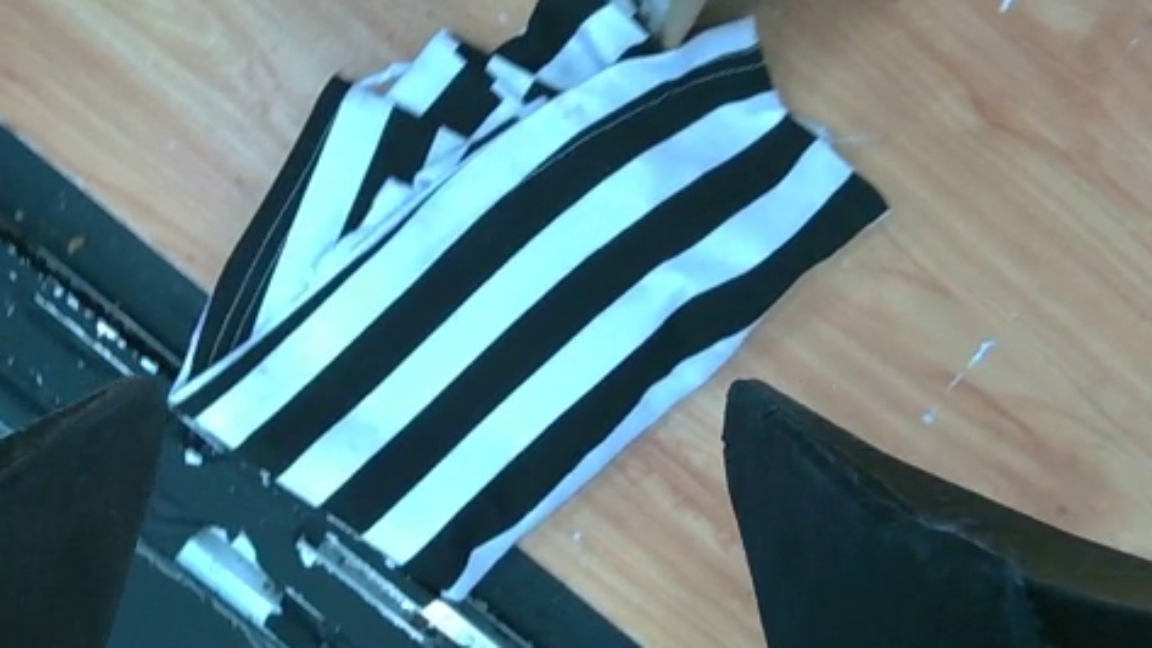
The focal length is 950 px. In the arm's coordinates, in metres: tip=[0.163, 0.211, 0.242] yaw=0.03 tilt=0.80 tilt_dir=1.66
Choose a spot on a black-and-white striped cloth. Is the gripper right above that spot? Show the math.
Black-and-white striped cloth: at (512, 249)
Going straight down, the gripper lands at: (497, 293)
Error right in the picture ~ 0.006 m
Error up in the picture ~ 0.017 m
Picture right, in the arm's axes = (cos(yaw), sin(yaw)) = (cos(0.03), sin(0.03)) = (1.000, 0.030)
Picture up, in the arm's axes = (-sin(yaw), cos(yaw)) = (-0.030, 1.000)
Move = error right * picture right + error up * picture up = 0.006 * (1.000, 0.030) + 0.017 * (-0.030, 1.000) = (0.005, 0.017) m
New position = tip + move = (0.163, 0.211) + (0.005, 0.017) = (0.168, 0.228) m
Distance to move = sqrt(0.005**2 + 0.017**2) = 0.018 m
Lined up (within 0.02 m)? 0.018 < 0.02, so yes
